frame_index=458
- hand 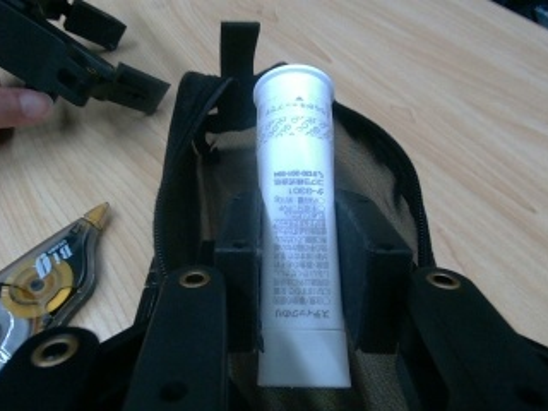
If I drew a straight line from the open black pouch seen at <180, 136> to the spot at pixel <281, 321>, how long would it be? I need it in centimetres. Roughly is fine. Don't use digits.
eight centimetres
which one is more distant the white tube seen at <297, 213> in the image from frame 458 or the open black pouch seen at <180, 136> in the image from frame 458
the open black pouch
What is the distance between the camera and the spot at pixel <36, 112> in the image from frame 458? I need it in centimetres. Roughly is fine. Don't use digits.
twenty-one centimetres
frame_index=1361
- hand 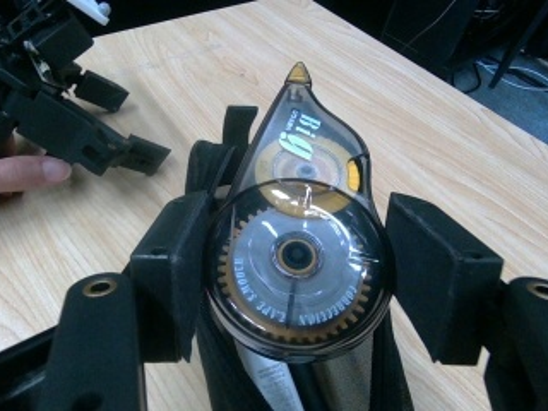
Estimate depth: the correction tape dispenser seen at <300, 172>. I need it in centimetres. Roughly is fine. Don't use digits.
ten centimetres
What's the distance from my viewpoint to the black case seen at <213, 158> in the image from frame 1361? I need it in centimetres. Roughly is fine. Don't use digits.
twenty-one centimetres
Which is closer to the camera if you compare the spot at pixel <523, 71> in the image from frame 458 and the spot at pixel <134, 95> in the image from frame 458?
the spot at pixel <134, 95> in the image from frame 458
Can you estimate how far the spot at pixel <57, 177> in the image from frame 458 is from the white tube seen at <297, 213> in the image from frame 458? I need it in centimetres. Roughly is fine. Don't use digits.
nineteen centimetres
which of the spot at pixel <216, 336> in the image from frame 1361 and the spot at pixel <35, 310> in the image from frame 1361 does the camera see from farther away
the spot at pixel <35, 310> in the image from frame 1361
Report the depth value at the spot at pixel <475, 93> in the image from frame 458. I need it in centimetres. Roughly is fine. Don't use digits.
twenty-eight centimetres
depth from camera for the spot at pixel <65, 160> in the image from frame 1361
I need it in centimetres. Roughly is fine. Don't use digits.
twenty-two centimetres
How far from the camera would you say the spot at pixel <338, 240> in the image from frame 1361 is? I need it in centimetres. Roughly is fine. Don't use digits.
nine centimetres
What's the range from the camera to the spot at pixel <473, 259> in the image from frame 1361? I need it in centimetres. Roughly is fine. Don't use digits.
seven centimetres
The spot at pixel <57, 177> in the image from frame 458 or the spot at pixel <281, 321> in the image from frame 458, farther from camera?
the spot at pixel <57, 177> in the image from frame 458
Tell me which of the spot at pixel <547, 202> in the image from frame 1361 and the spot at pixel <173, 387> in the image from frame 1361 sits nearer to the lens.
the spot at pixel <173, 387> in the image from frame 1361
